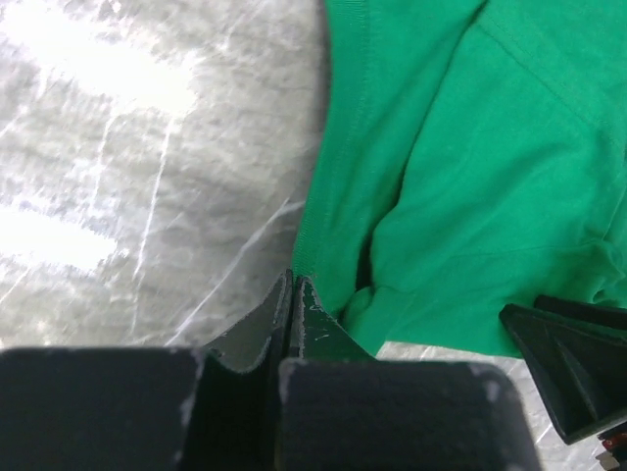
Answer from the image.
<question>I need to know if the surface at (102, 270) is closer than 13cm to the camera.</question>
<answer>no</answer>
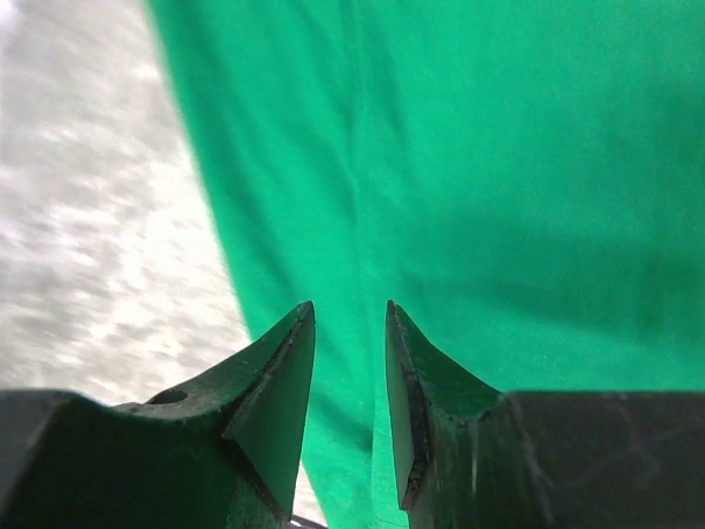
<question>I need to know if the surface at (632, 373) is closer than 30cm to the camera.</question>
<answer>yes</answer>
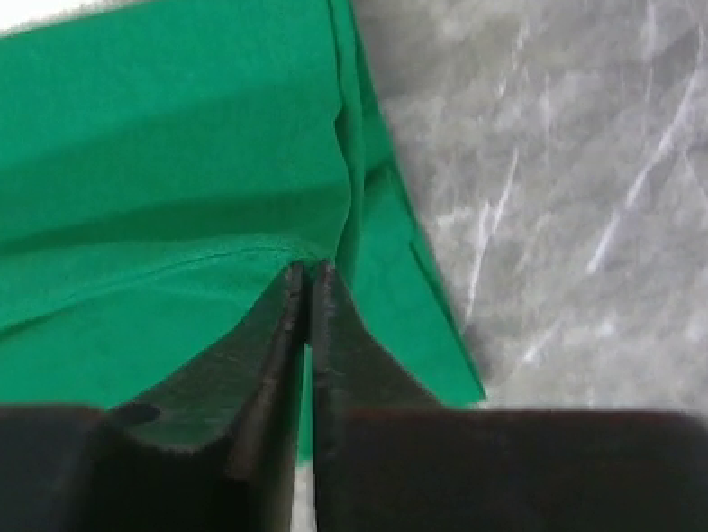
<question>I need to know if the surface at (501, 231) is closer than 10cm to the camera.</question>
<answer>no</answer>
